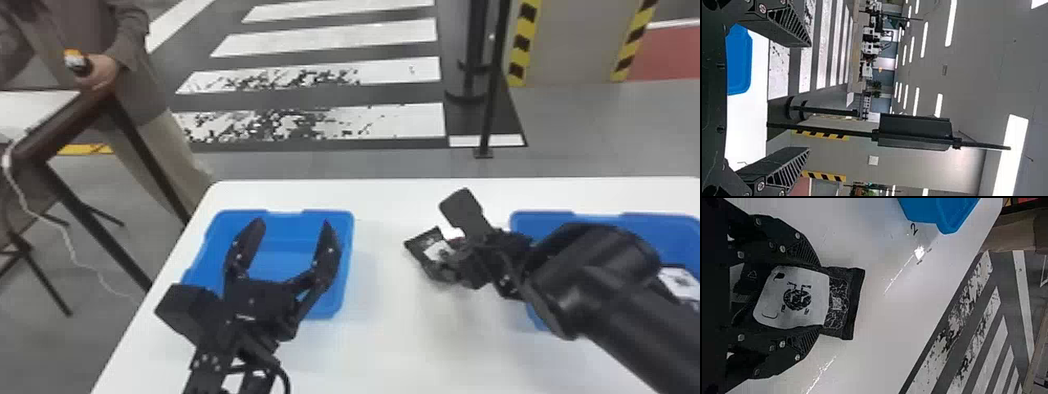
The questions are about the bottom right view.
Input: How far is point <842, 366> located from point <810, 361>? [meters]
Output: 0.041 meters
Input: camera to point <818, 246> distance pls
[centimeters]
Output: 18.6 centimeters
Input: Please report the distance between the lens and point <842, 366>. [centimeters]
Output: 21.6 centimeters
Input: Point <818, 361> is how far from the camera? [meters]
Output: 0.197 meters
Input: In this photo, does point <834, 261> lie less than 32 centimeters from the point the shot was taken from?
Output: Yep
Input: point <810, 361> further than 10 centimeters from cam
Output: Yep
